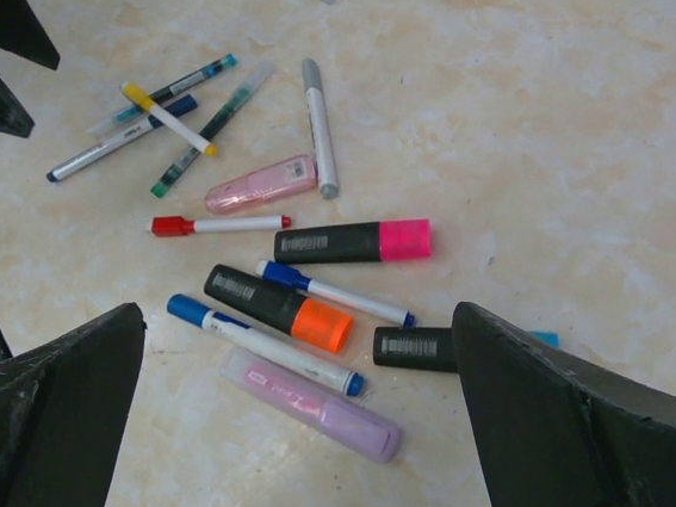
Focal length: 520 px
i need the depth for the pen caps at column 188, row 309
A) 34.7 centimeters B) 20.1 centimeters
A
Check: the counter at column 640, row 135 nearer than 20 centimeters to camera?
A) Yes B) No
B
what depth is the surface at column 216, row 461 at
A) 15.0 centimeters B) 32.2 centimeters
B
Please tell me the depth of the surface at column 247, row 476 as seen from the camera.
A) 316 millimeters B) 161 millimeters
A
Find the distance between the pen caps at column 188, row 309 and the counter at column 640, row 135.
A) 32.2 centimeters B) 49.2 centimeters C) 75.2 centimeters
A
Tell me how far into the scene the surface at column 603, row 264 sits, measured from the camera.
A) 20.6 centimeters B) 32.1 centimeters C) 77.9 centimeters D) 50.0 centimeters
B
